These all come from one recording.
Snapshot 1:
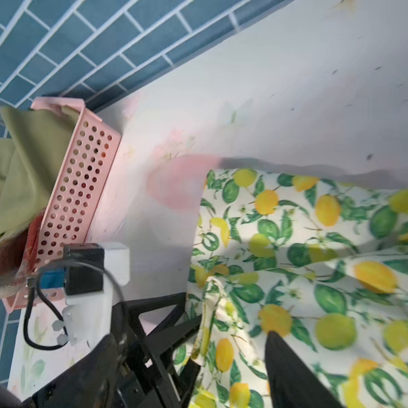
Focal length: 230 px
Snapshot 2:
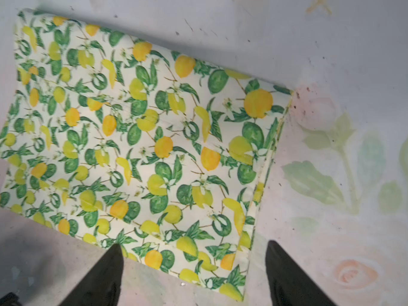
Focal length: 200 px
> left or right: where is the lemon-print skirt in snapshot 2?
left
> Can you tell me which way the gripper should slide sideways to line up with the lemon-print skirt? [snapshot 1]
right
